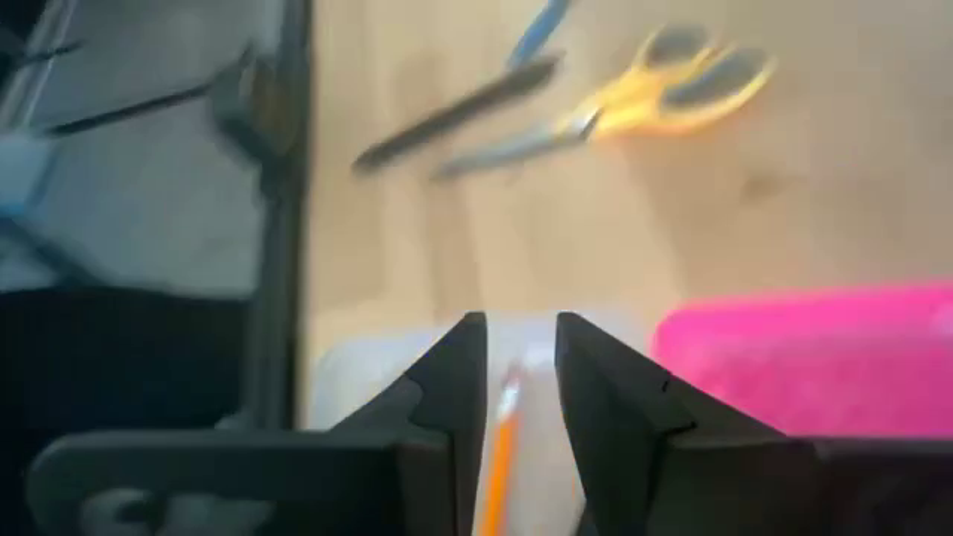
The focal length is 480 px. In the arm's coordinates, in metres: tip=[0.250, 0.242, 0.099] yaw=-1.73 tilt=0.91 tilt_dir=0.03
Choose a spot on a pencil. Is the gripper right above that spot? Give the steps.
Pencil: at (499, 445)
Spot straight below the gripper: (562, 441)
Offset right in the picture ≈ -0.026 m
Offset up in the picture ≈ -0.001 m
Picture right, in the arm's axes = (cos(yaw), sin(yaw)) = (cos(-1.73), sin(-1.73)) = (-0.159, -0.987)
Picture up, in the arm's axes = (-sin(yaw), cos(yaw)) = (0.987, -0.159)
Move = offset right × picture right + offset up × picture up = -0.026 × (-0.159, -0.987) + (-0.001) × (0.987, -0.159) = (0.003, 0.026) m
Goal = tip + move = (0.250, 0.242) + (0.003, 0.026) = (0.253, 0.268) m
Distance to move = √(0.003² + 0.026²) = 0.026 m
Lined up (within 0.02 m)? 0.026 ≥ 0.02, so no
